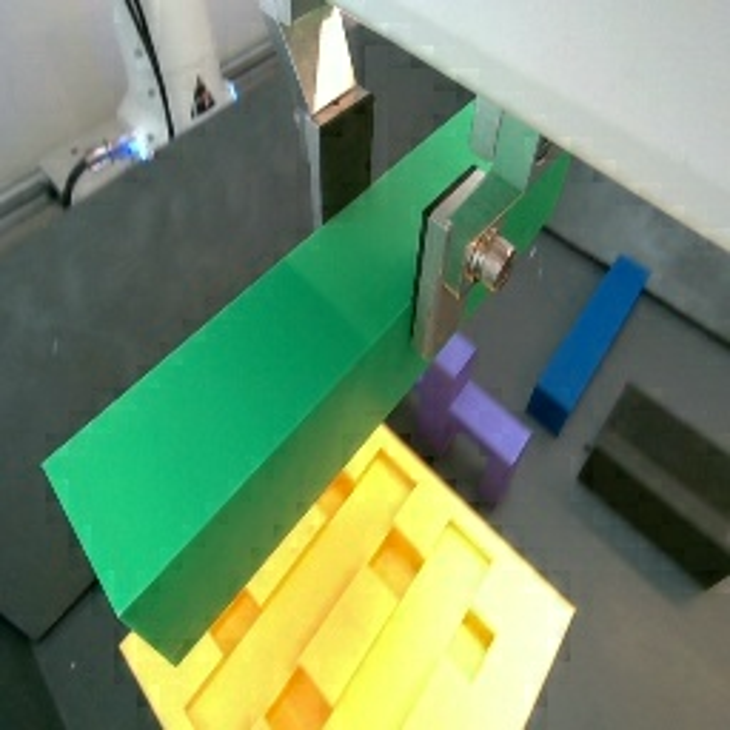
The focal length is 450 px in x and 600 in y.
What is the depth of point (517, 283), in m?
0.553
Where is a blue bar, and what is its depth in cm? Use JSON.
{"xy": [577, 360], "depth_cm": 44.7}
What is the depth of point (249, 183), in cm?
45.8
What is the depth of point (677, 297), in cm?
52.1
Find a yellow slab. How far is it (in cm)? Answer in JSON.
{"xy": [394, 605], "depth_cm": 32.2}
